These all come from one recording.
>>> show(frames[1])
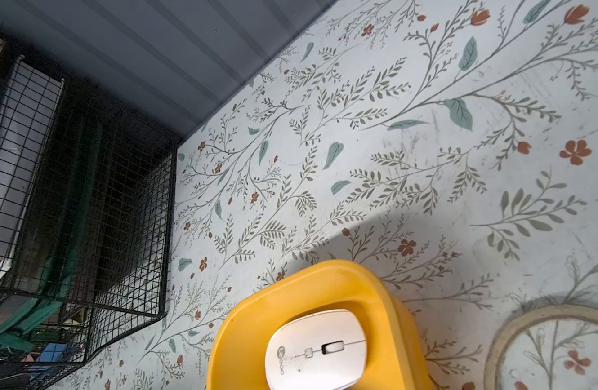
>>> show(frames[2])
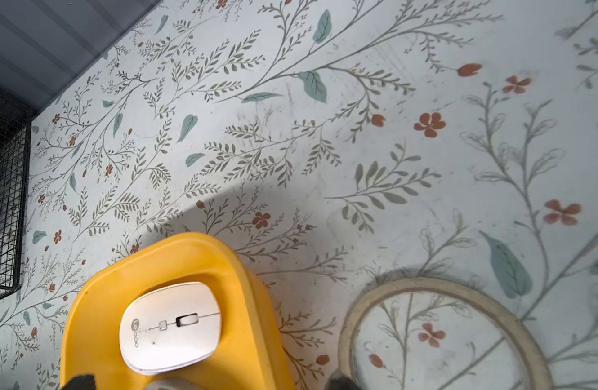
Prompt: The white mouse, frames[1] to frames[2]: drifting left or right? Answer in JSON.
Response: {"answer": "left"}

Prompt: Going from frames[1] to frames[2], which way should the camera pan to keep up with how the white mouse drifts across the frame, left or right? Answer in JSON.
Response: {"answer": "left"}

